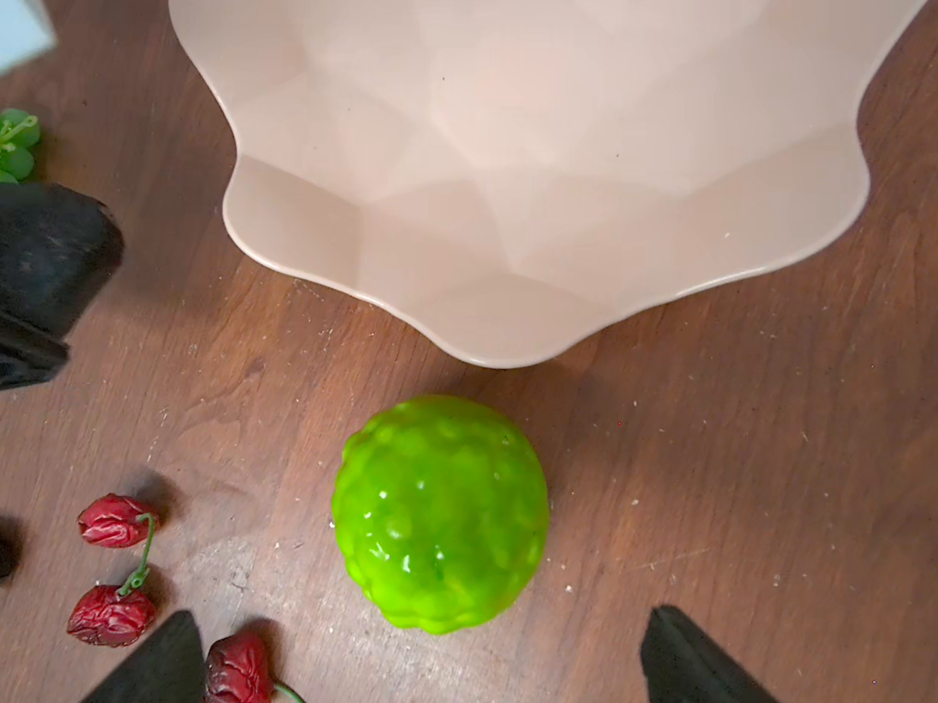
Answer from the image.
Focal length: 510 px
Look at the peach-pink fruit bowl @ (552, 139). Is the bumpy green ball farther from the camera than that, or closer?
Closer.
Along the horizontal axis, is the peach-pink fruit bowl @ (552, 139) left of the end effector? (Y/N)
N.
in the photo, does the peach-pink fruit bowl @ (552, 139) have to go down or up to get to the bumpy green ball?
Down.
